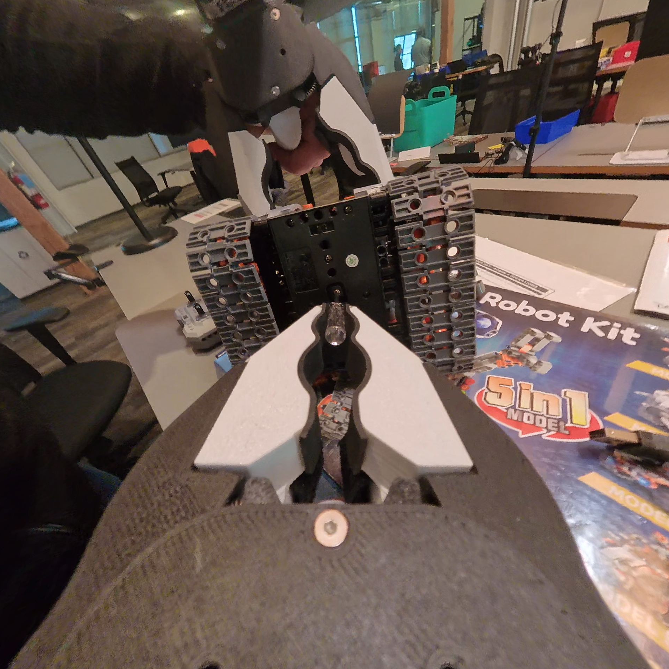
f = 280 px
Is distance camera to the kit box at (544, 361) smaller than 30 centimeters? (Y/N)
Y
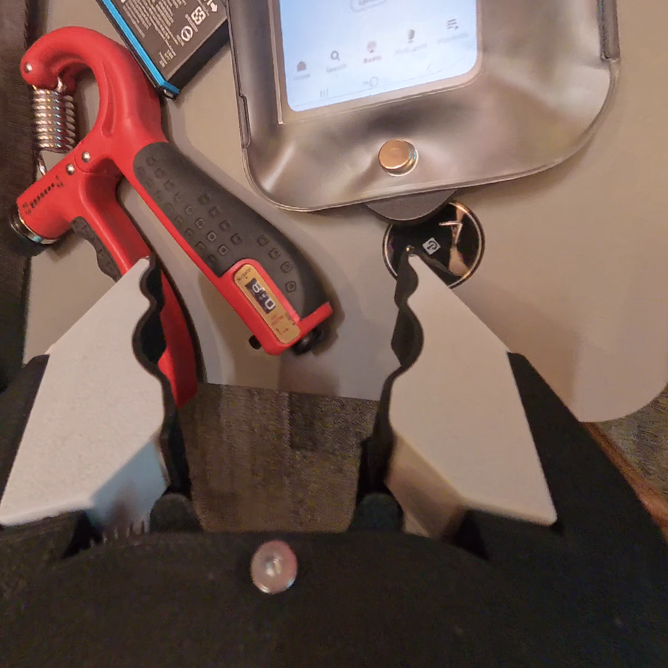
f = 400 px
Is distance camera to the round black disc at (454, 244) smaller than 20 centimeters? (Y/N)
Y
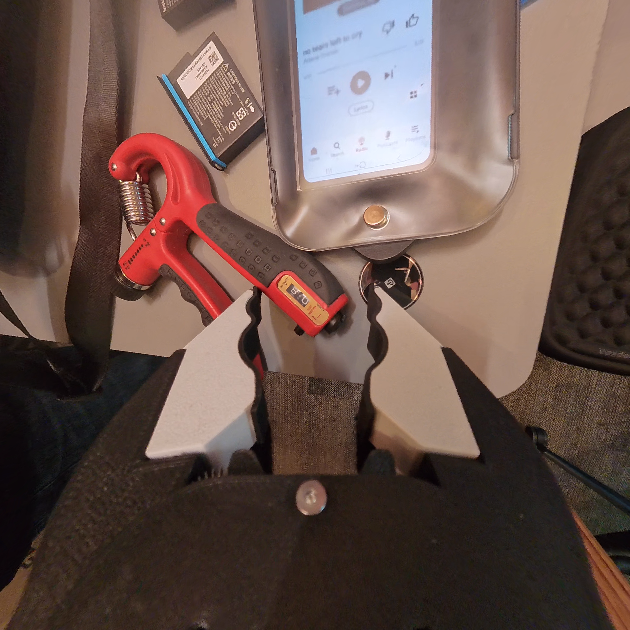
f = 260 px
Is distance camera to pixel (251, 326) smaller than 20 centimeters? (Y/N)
Y
